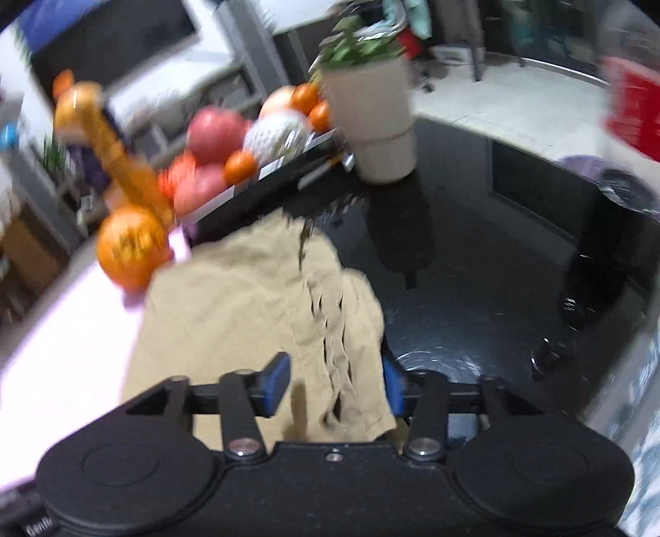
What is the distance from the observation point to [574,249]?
19.2cm

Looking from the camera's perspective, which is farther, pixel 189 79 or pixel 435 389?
pixel 189 79

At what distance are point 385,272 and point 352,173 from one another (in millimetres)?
165

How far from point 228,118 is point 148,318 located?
10.01 inches

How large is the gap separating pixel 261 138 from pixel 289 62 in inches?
77.51

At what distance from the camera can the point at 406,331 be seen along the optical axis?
7.86 inches

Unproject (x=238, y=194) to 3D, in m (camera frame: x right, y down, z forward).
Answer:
(-0.112, -0.104, 0.325)

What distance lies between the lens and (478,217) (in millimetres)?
244

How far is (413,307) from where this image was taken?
0.209m

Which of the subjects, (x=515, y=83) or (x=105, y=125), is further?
(x=515, y=83)

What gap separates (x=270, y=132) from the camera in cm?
31.8

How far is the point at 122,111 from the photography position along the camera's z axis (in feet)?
4.873

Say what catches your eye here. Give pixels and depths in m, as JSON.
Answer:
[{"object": "potted plant", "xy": [371, 108], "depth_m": 0.244}, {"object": "black table", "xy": [474, 289], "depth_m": 0.202}]

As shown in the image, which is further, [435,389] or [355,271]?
[355,271]

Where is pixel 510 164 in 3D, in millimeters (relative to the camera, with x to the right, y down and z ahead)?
(192, -135, 279)

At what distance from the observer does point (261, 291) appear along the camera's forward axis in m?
0.221

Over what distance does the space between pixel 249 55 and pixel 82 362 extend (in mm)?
2169

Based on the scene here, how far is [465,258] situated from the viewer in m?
0.222
